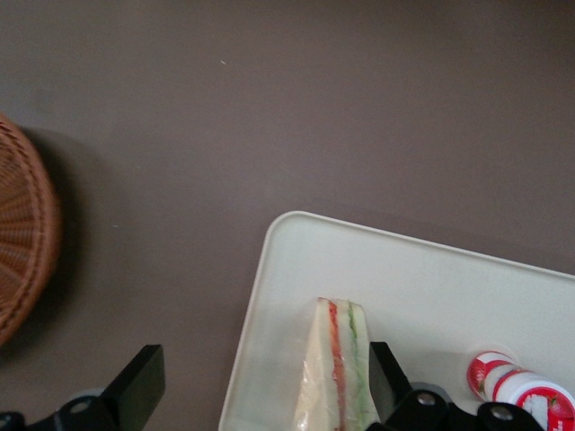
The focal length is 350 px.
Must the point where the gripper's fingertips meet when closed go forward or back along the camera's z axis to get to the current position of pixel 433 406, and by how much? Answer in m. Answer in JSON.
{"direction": "back", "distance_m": 0.064}

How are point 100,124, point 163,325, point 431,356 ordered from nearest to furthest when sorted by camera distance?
point 431,356 → point 163,325 → point 100,124

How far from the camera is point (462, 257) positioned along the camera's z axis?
35.6 centimetres

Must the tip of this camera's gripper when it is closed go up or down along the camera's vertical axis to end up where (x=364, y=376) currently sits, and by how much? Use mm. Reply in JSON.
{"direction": "down", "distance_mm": 84}

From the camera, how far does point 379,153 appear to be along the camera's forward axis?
375 millimetres

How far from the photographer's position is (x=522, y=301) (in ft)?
1.143

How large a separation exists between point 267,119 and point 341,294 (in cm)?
20.7

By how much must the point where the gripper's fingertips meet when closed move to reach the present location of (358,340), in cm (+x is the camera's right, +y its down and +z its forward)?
(7.7, 6.1, 16.6)

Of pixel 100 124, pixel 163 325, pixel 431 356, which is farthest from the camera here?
pixel 100 124

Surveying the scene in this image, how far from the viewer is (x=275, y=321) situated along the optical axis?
14.36 inches

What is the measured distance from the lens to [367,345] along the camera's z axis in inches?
12.93

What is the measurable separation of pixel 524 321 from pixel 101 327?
0.444 m

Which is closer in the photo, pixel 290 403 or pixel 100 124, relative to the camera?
pixel 290 403

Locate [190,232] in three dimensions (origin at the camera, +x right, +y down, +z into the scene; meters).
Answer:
(-0.109, 0.012, 0.383)

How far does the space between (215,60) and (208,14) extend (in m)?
0.057

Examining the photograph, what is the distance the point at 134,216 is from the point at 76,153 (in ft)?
0.337

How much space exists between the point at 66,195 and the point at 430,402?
1.397 feet

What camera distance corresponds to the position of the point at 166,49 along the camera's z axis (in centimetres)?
40.3

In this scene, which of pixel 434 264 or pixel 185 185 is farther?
pixel 185 185

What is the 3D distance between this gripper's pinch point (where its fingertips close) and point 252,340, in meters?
0.216

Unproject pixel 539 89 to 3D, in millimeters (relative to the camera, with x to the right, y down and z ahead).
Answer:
(265, -140, 368)

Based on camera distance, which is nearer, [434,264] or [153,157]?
[434,264]

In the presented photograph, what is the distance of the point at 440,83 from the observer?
376 mm

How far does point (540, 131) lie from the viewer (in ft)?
1.195

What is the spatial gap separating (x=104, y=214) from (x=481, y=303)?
0.415m

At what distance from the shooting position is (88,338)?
0.381 meters

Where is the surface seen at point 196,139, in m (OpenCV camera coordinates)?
(-0.106, -0.091, 0.391)
